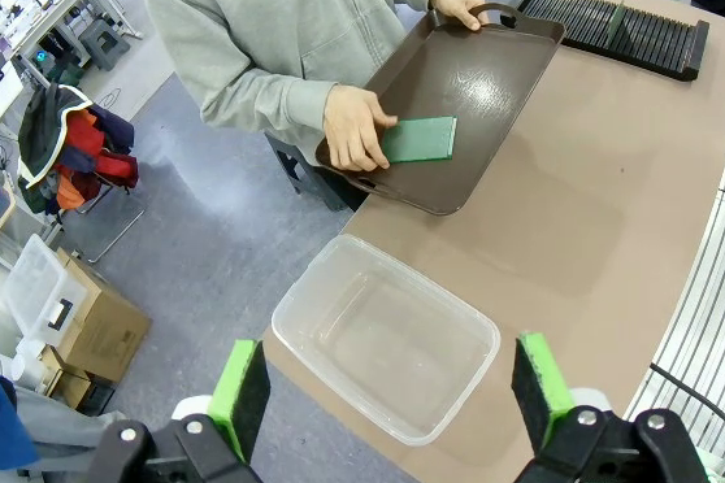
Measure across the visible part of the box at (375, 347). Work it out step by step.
Real size ≈ 21.7 cm
Edges: (339, 398), (425, 278)
Apparent size = √((425 − 339)² + (398 − 278)²) = 148 px
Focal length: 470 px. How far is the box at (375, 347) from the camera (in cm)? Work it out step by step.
Depth = focal length × real size ÷ apparent size = 470 × 21.7 ÷ 148 = 68.9 cm
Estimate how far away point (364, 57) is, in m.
0.830
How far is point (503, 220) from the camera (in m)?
0.809
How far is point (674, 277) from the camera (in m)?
0.659
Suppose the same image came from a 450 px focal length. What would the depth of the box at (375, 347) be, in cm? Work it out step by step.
Depth = focal length × real size ÷ apparent size = 450 × 21.7 ÷ 148 = 66.0 cm
